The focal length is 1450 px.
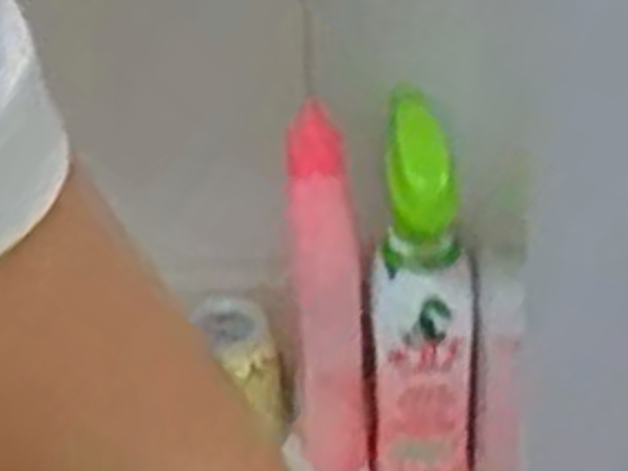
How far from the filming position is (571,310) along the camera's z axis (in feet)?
2.708

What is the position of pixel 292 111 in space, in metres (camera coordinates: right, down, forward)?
(-0.012, -0.070, 0.821)

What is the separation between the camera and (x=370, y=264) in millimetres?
816

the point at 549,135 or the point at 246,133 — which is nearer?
the point at 549,135

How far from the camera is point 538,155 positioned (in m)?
0.765

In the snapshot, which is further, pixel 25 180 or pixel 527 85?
pixel 527 85

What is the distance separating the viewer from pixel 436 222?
2.617 feet

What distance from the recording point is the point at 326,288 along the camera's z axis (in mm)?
842

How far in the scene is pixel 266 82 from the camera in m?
0.814

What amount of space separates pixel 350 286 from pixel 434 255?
5.6cm

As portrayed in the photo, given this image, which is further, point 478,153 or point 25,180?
point 478,153

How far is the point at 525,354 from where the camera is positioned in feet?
2.674

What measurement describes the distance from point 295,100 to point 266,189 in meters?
0.056

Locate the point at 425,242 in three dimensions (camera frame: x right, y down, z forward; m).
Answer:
(0.062, 0.004, 0.804)

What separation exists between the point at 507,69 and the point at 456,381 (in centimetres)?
19.0

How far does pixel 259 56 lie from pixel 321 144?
59 millimetres

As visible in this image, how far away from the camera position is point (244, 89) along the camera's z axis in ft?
2.687

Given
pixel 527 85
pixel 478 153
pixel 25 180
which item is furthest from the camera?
pixel 478 153

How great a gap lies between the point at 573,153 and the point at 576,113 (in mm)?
40

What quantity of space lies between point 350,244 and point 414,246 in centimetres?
3.8

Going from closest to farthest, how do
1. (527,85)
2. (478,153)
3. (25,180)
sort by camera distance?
(25,180) < (527,85) < (478,153)

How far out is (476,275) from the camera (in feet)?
2.756

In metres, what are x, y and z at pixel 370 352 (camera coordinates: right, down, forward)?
(0.033, 0.069, 0.848)
